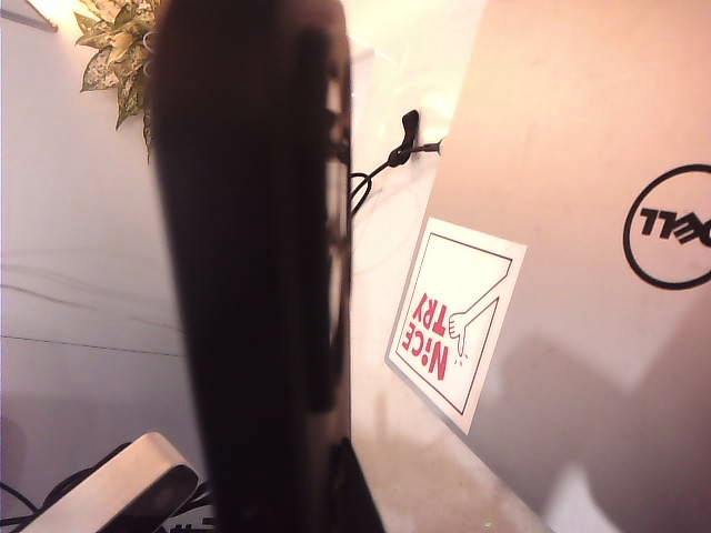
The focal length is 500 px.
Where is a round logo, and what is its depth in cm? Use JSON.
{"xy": [668, 224], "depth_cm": 16.0}
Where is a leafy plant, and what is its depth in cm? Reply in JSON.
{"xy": [117, 30], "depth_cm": 90.2}
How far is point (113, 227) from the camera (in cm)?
96.9
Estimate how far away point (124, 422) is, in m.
0.87
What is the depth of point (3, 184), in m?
0.87
